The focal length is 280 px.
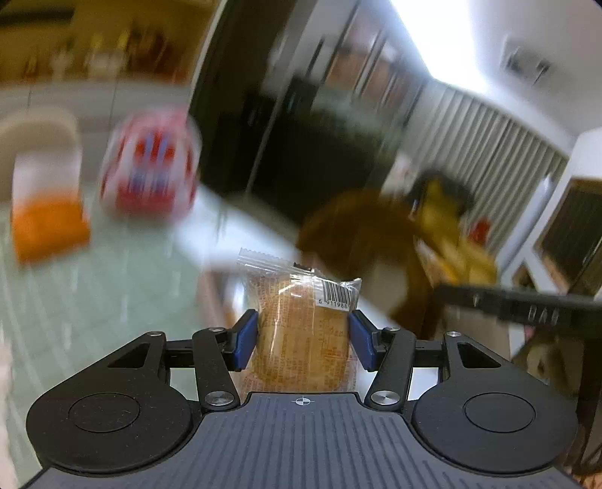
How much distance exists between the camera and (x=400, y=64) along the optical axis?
10.096ft

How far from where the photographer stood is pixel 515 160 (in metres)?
3.409

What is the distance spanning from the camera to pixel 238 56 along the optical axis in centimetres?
231.5

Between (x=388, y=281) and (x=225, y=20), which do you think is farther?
(x=225, y=20)

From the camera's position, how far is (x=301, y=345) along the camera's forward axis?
0.131 meters

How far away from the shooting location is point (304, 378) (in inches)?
4.94

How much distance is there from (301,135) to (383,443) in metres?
2.398

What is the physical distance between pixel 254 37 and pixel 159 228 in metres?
2.595

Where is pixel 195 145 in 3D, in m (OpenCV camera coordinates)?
(-0.214, -0.207, 0.512)

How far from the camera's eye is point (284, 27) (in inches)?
76.98

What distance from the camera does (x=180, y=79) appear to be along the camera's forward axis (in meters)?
1.207

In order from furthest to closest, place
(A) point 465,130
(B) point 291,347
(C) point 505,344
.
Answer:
(A) point 465,130 → (C) point 505,344 → (B) point 291,347

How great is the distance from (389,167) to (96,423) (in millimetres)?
2359

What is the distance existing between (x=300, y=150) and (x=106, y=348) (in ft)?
7.322

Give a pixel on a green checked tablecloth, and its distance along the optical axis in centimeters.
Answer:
(94, 293), 33.0 centimeters

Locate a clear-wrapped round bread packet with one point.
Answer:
(301, 301)

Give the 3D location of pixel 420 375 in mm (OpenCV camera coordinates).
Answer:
(214, 230, 439)

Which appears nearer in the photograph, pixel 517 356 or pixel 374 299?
pixel 374 299

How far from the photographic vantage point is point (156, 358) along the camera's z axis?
74 mm
